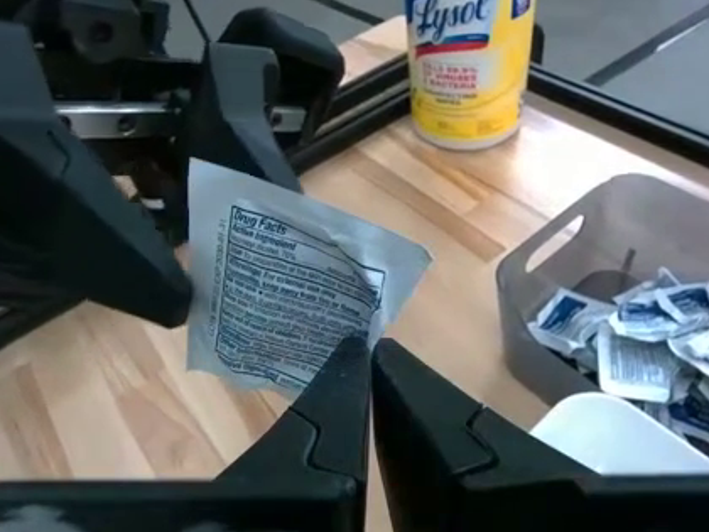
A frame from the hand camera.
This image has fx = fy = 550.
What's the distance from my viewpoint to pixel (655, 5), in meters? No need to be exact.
About 2.35 m
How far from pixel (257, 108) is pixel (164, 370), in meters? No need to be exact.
About 0.29 m
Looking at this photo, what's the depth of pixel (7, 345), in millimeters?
About 434 mm
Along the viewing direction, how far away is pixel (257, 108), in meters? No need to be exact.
About 0.16 m
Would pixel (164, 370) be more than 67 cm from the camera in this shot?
No
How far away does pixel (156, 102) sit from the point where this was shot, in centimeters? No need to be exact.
About 17 cm
